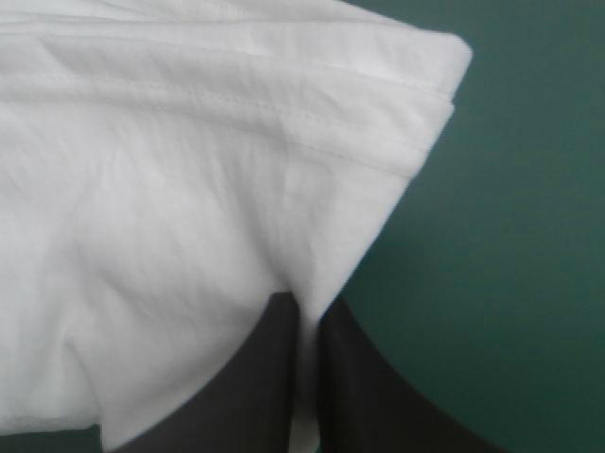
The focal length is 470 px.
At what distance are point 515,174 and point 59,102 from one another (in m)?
0.17

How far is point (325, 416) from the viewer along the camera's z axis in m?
0.10

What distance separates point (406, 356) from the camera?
19.0cm

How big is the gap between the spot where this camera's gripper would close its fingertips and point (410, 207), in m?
0.09

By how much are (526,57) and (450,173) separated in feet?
0.18

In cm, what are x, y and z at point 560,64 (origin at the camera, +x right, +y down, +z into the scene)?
(10.2, -5.5, 18.6)

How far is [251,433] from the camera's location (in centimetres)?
6.3

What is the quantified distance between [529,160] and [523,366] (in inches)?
3.25

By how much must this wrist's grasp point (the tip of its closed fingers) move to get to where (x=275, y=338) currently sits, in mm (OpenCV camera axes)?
(-7, -5, -29)

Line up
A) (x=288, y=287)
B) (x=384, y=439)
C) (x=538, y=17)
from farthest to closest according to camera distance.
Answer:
(x=538, y=17)
(x=288, y=287)
(x=384, y=439)

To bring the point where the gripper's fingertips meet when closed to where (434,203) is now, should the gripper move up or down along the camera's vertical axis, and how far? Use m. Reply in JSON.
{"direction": "up", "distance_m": 0.032}

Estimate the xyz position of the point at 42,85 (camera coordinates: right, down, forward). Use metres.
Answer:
(-0.089, -0.041, 0.161)

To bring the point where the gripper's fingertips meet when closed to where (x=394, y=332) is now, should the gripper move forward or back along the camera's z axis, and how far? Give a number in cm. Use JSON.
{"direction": "forward", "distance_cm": 6.9}

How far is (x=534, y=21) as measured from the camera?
7.27 inches

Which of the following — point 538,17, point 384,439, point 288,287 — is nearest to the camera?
point 384,439

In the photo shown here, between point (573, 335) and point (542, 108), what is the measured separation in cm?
9.2

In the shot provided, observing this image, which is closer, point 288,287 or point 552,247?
point 288,287

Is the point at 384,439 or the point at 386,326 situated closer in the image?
the point at 384,439

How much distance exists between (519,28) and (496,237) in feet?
0.27

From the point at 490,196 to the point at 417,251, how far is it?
0.122ft

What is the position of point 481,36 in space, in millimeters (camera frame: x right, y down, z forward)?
(71, -66, 185)

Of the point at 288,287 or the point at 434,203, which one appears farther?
the point at 434,203

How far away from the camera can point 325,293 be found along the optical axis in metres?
0.12

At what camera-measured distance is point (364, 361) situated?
85 millimetres

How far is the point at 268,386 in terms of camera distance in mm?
77

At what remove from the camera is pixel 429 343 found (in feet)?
0.62

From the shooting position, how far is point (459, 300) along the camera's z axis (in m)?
0.19
